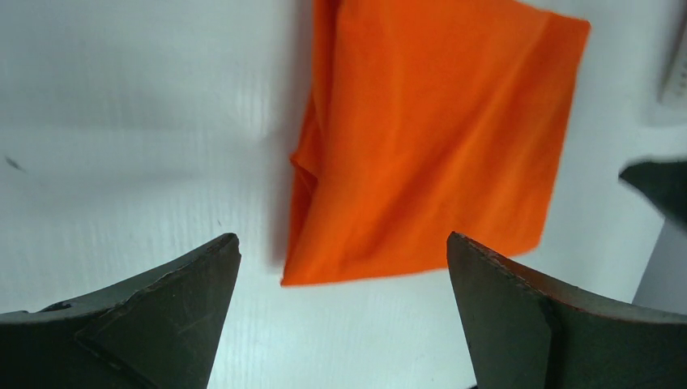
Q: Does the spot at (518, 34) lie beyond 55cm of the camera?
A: Nope.
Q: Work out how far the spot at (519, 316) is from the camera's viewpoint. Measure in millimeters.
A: 86mm.
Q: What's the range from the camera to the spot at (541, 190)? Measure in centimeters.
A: 31.7cm.
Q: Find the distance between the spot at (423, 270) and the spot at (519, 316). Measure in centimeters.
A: 17.9cm.
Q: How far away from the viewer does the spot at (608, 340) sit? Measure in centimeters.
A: 5.6cm.
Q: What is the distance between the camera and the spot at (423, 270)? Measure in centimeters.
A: 26.3cm.
